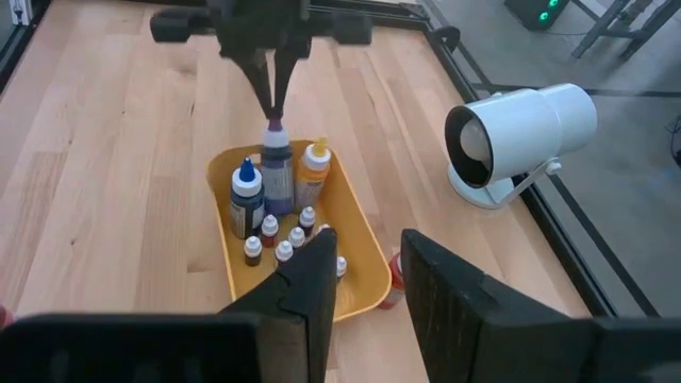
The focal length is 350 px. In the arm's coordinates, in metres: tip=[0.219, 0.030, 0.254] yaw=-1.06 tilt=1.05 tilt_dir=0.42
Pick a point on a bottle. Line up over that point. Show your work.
Bottle: at (278, 175)
Where the gripper would land: below the image
Offset right in the image ≈ -0.045 m
Offset up in the image ≈ 0.183 m
Image right, in the arm's axes = (cos(yaw), sin(yaw)) = (cos(-1.06), sin(-1.06)) = (0.489, -0.872)
Image up, in the arm's axes = (-sin(yaw), cos(yaw)) = (0.872, 0.489)
Move = offset right × image right + offset up × image up = -0.045 × (0.489, -0.872) + 0.183 × (0.872, 0.489) = (0.138, 0.129) m
Goal = tip + move = (0.219, 0.030) + (0.138, 0.129) = (0.357, 0.159) m
Distance to move = √(0.138² + 0.129²) = 0.189 m
Already lined up (within 0.02 m)? 0.189 ≥ 0.02, so no
